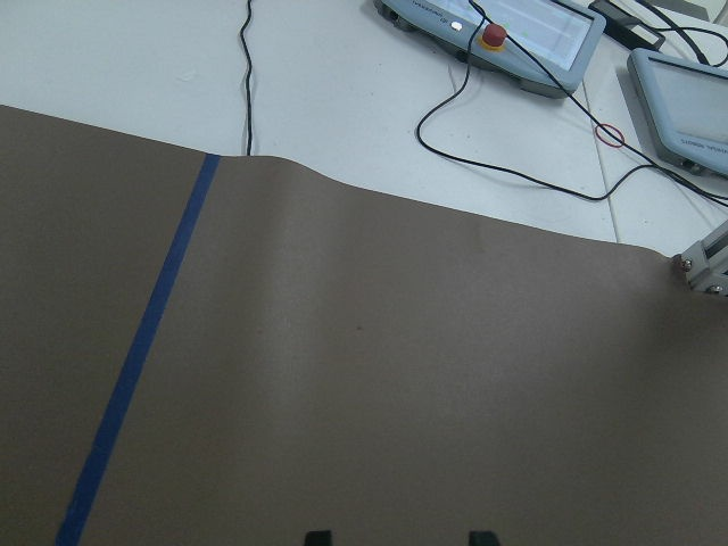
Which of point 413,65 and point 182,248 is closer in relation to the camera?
point 182,248

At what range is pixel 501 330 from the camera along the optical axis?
35.3cm

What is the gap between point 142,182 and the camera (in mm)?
355

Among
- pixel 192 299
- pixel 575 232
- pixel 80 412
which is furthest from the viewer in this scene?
pixel 575 232

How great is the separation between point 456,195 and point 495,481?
0.34 m

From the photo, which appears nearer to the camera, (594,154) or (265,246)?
(265,246)

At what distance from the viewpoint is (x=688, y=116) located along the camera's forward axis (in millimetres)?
700

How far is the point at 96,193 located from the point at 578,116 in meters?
0.59

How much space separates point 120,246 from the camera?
1.067ft

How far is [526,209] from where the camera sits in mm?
576

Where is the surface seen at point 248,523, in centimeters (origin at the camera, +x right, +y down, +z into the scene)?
(-5.6, 12.1, 25.7)

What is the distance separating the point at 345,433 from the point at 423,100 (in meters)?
0.47

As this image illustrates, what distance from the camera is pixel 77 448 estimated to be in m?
0.26

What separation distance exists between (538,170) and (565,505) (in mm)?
418

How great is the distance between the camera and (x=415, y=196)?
55.2 cm

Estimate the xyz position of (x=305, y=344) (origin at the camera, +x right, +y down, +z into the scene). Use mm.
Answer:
(-35, 41, 316)

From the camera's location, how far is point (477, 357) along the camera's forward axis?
338mm

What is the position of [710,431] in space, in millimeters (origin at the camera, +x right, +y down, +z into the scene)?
(226, 102, 345)

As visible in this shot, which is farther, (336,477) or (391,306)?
(391,306)

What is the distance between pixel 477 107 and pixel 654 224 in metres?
0.25

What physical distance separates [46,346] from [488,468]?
25.2 centimetres

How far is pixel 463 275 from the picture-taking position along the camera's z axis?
371 mm

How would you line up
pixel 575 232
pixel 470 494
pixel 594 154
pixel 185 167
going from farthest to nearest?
pixel 594 154 → pixel 575 232 → pixel 185 167 → pixel 470 494
